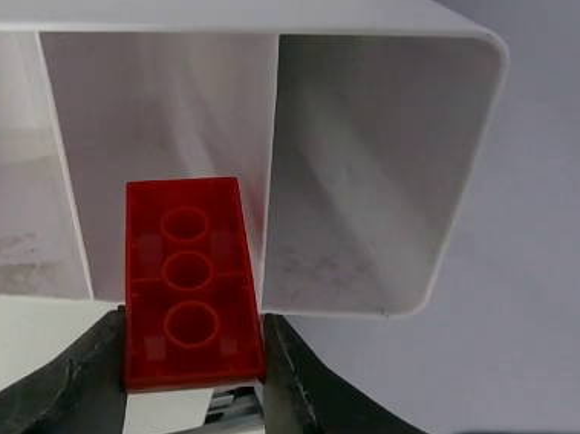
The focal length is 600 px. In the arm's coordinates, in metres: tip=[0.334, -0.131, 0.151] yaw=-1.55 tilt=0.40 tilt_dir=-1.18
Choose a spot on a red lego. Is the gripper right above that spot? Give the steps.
Red lego: at (192, 285)
Where the gripper would land: (86, 88)
Error right in the image ≈ 0.001 m
Error up in the image ≈ 0.009 m, ignoring height (the point only appears below the landing spot because of the viewpoint)
Image right, in the arm's axes = (cos(yaw), sin(yaw)) = (cos(-1.55), sin(-1.55)) = (0.021, -1.000)
Image up, in the arm's axes = (-sin(yaw), cos(yaw)) = (1.000, 0.021)
Move = error right × image right + error up × image up = 0.001 × (0.021, -1.000) + 0.009 × (1.000, 0.021) = (0.009, -0.001) m
New position = tip + move = (0.334, -0.131) + (0.009, -0.001) = (0.343, -0.132) m
Length of the move = √(0.009² + (-0.001)²) = 0.009 m
Lined up (within 0.02 m)? 0.009 < 0.02, so yes
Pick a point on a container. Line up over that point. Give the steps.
Container: at (374, 116)
Where the gripper would land: (86, 88)
Error right in the image ≈ 0.077 m
Error up in the image ≈ 0.016 m, ignoring height (the point only appears below the landing spot because of the viewpoint)
Image right, in the arm's axes = (cos(yaw), sin(yaw)) = (cos(-1.55), sin(-1.55)) = (0.021, -1.000)
Image up, in the arm's axes = (-sin(yaw), cos(yaw)) = (1.000, 0.021)
Move = error right × image right + error up × image up = 0.077 × (0.021, -1.000) + 0.016 × (1.000, 0.021) = (0.018, -0.077) m
New position = tip + move = (0.334, -0.131) + (0.018, -0.077) = (0.352, -0.208) m
Length of the move = √(0.018² + (-0.077)²) = 0.079 m
Lined up to begin with (within 0.02 m)? 0.079 ≥ 0.02, so no
